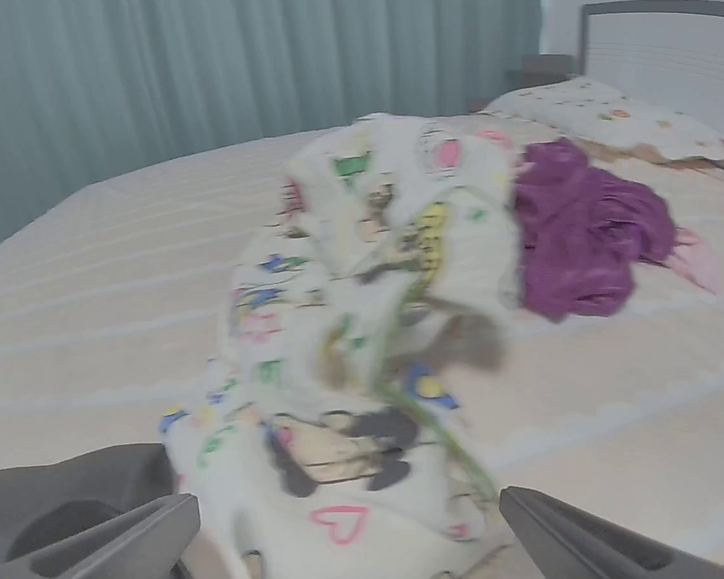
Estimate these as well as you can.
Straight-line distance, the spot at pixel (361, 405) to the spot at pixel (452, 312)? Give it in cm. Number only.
6.5
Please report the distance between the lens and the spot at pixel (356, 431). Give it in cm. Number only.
10.2
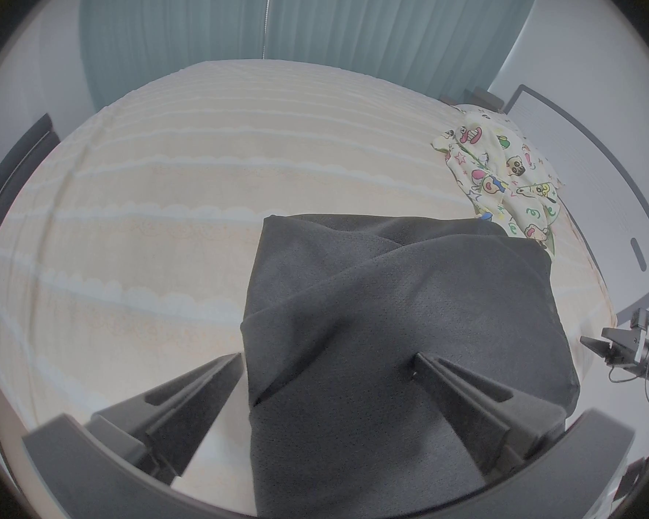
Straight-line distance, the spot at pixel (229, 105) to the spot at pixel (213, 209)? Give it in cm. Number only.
26.2
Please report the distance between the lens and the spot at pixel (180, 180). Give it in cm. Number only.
14.8
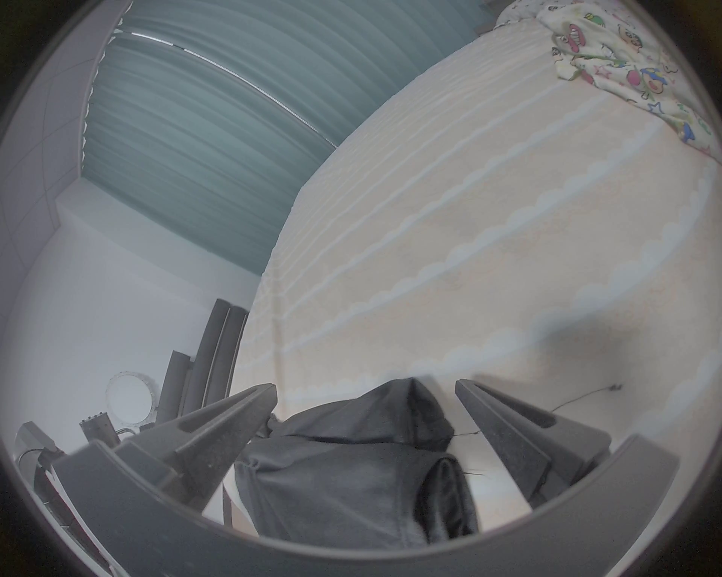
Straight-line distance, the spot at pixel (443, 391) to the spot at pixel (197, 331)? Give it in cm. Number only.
217.9
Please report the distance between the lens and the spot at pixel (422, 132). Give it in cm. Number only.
28.6
